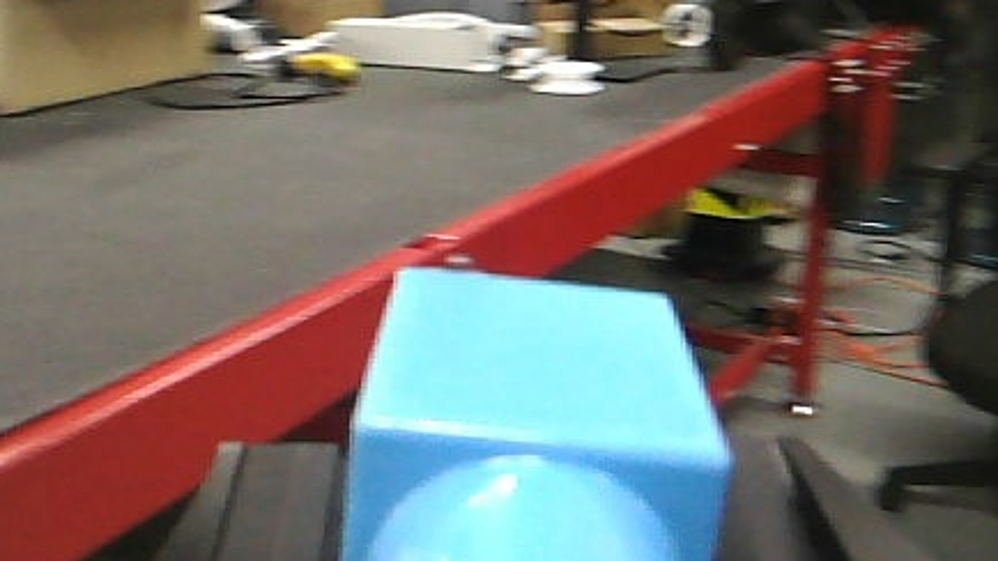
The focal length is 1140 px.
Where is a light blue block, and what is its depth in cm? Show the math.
Pixel: (534, 463)
Edges: (341, 533), (718, 552)
Apparent size = √((718 − 341)² + (552 − 533)²) = 377 px
Physical size ≈ 3.0 cm
Depth = focal length × physical size / apparent size = 1140 × 3.0 / 377 = 9.1 cm
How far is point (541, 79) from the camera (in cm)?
188.9
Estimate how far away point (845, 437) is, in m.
2.201
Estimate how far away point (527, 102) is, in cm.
176.0
